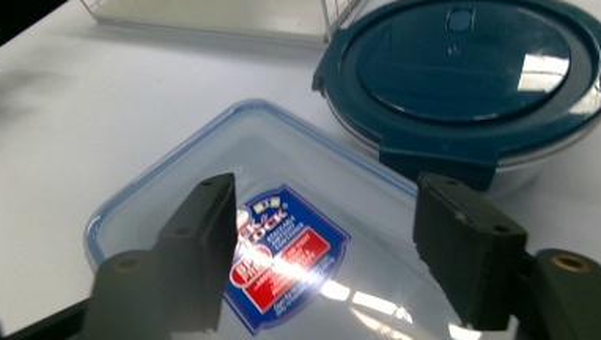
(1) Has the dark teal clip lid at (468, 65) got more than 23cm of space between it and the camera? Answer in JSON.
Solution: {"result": false}
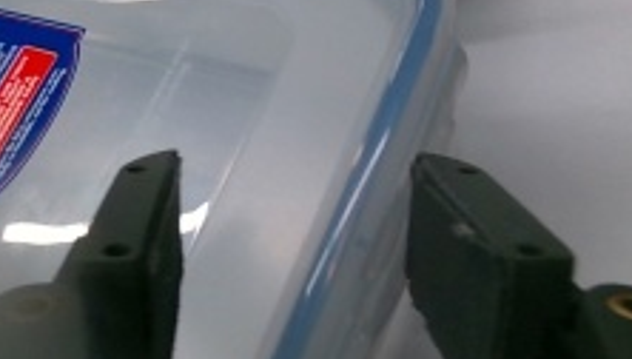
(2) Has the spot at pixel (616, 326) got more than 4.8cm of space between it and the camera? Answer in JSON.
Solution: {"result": true}
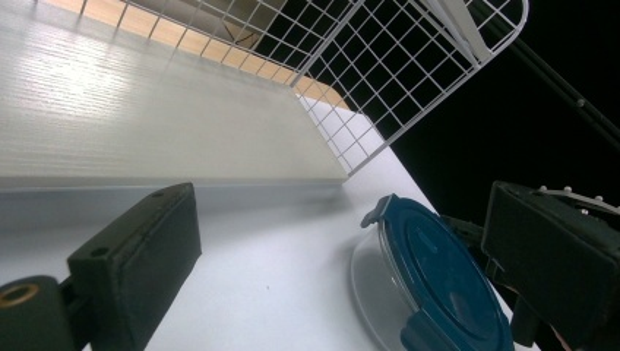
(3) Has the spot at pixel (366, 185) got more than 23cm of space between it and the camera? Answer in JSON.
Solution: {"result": true}
